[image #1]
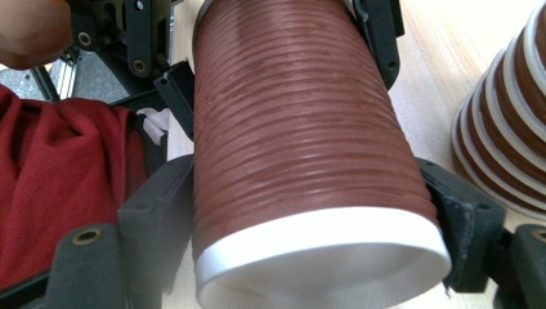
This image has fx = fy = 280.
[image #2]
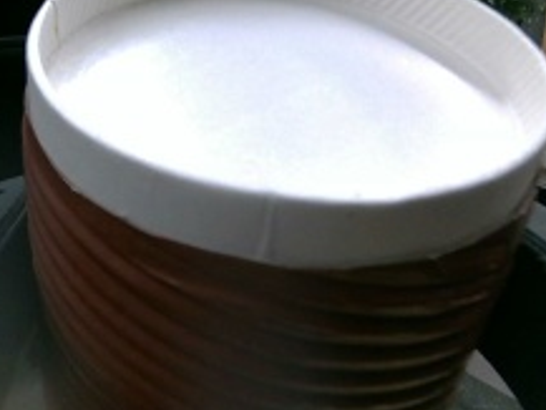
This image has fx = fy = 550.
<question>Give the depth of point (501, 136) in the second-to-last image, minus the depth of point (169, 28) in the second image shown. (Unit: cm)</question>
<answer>3.9</answer>
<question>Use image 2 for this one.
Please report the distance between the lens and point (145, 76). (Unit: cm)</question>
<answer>7.3</answer>
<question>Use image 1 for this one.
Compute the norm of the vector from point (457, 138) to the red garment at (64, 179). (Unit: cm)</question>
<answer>26.3</answer>
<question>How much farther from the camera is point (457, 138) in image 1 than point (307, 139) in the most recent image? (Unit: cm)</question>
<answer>8.8</answer>
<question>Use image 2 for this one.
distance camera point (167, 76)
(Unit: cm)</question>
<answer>7.4</answer>
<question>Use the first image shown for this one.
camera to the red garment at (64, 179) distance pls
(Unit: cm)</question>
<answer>20.4</answer>
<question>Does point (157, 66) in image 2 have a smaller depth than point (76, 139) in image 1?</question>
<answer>yes</answer>
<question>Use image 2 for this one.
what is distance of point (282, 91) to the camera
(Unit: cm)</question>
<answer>7.6</answer>
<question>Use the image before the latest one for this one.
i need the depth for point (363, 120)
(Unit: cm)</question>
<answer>6.8</answer>
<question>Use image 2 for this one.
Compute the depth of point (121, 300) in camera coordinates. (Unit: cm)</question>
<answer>6.0</answer>
